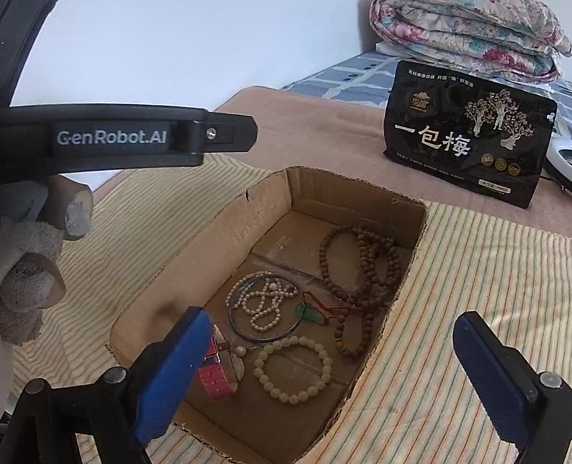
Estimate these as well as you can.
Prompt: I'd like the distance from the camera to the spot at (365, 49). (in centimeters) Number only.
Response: 111

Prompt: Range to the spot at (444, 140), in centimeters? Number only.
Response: 39

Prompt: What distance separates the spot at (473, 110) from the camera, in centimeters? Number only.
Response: 35

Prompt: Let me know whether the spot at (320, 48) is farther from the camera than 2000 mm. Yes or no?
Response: No.

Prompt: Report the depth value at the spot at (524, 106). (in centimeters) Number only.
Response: 30

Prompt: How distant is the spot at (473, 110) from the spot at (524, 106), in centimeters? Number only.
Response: 7

